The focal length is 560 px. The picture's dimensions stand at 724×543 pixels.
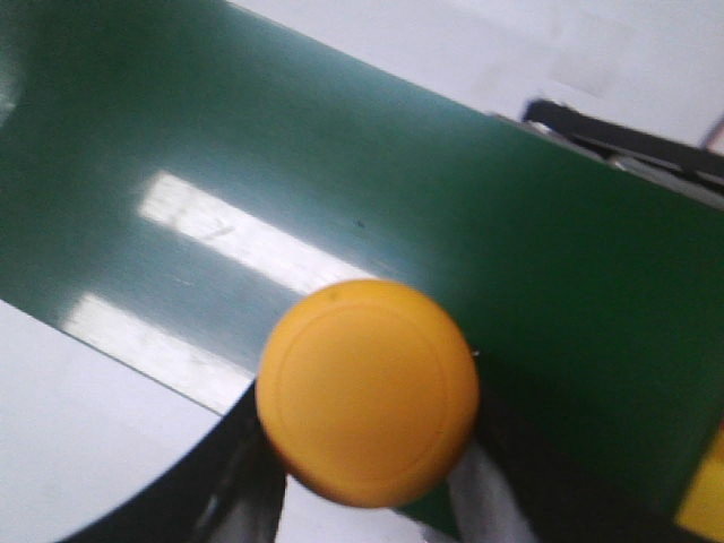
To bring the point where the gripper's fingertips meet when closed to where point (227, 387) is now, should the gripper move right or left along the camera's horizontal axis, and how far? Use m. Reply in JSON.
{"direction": "left", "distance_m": 0.052}

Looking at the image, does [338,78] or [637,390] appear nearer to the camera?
[637,390]

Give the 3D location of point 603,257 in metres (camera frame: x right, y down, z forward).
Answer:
(0.089, 0.000, 0.204)

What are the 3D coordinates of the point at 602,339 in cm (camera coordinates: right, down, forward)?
(8.7, 2.9, 20.1)

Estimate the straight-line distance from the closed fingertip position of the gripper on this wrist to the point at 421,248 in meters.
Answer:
0.103

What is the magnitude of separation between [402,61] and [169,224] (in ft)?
0.499

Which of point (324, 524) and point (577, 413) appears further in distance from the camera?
point (324, 524)

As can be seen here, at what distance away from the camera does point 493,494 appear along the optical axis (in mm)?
80

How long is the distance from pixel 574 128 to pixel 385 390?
0.605 feet

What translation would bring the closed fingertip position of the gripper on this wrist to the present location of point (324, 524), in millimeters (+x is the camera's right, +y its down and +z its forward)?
(-20, 96, 154)

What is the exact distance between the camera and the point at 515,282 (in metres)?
0.206

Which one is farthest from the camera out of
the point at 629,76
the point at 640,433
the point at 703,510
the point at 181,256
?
the point at 629,76

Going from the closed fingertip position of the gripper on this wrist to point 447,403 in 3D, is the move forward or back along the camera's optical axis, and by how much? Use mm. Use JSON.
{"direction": "back", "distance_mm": 28}

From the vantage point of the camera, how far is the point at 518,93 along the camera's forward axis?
0.942 ft

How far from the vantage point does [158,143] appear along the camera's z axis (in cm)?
22.5

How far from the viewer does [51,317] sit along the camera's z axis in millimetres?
221

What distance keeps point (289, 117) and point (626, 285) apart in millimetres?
142

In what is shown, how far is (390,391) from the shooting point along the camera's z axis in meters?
0.089

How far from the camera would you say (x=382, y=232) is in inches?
8.38

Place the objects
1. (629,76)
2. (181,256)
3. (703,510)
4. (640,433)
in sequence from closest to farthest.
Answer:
1. (640,433)
2. (181,256)
3. (703,510)
4. (629,76)

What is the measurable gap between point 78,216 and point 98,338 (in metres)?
0.050

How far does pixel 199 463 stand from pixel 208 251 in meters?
0.147

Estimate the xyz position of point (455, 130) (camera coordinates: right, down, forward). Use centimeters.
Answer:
(3.7, -4.9, 21.5)

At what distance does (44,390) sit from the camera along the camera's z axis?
0.292 meters

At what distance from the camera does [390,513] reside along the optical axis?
0.270 m

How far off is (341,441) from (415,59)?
9.77 inches

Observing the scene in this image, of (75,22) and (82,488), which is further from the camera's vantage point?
(82,488)
